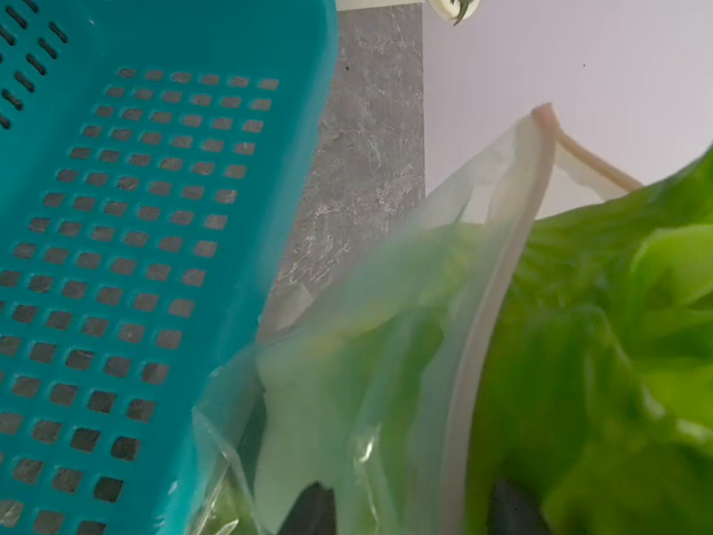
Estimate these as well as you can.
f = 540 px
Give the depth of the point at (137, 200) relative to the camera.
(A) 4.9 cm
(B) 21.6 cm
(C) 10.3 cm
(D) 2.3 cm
B
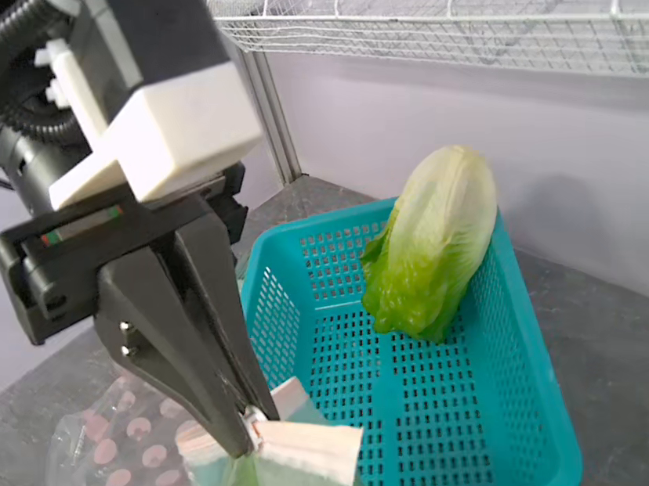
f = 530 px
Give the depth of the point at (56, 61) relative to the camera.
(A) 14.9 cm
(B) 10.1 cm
A
